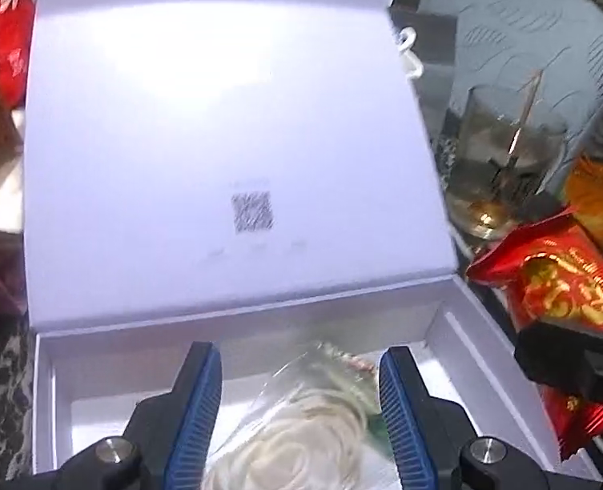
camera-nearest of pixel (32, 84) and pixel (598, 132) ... pixel (32, 84)
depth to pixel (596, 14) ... 549mm
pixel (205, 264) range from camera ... 224mm
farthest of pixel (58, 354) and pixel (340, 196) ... pixel (340, 196)
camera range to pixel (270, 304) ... 230mm
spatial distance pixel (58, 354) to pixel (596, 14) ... 735mm
